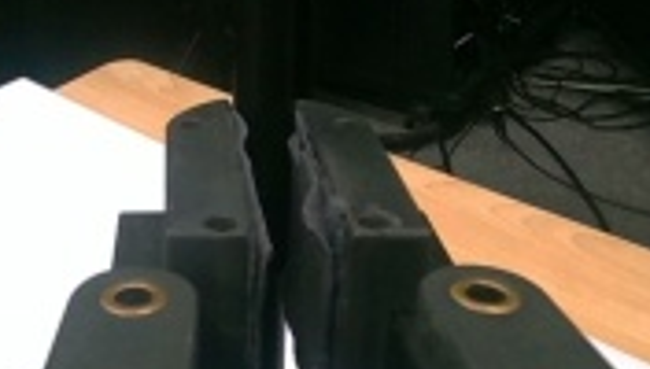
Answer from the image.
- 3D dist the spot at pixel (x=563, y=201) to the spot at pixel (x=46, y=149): 124.2 centimeters.
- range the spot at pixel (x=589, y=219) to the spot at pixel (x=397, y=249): 154.7 centimeters.
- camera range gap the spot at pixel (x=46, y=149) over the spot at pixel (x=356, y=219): 45.1 centimeters.
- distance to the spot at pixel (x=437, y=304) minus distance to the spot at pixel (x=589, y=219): -148.1 centimeters.
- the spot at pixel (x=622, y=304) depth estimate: 42.5 centimeters.
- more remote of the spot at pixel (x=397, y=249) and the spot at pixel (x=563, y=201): The spot at pixel (x=563, y=201).
